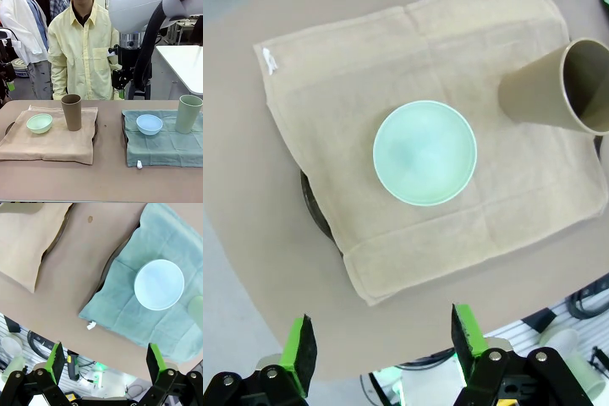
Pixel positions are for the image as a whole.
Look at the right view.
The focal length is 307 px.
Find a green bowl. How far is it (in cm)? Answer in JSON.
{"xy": [425, 152], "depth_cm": 35.7}
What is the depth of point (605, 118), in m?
0.240
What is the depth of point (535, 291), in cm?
47.3
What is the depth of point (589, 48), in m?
0.199
